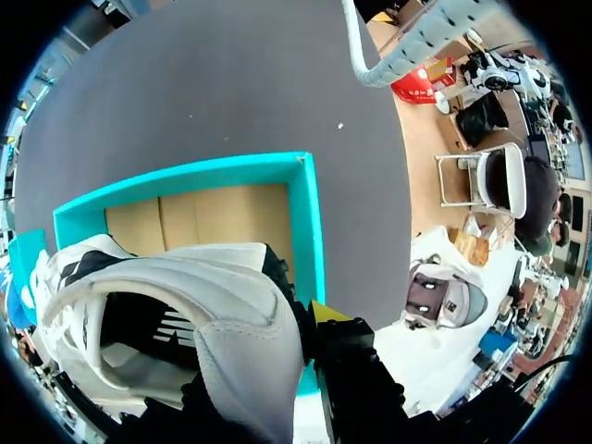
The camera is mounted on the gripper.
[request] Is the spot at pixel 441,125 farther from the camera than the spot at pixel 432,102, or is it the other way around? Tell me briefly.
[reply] The spot at pixel 441,125, I'd say.
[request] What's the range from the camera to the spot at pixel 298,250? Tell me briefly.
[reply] Somewhere near 9.9 in.
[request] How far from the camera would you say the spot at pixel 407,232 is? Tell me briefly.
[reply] 13.5 in.
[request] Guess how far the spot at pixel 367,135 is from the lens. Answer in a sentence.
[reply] The depth is 12.0 in.
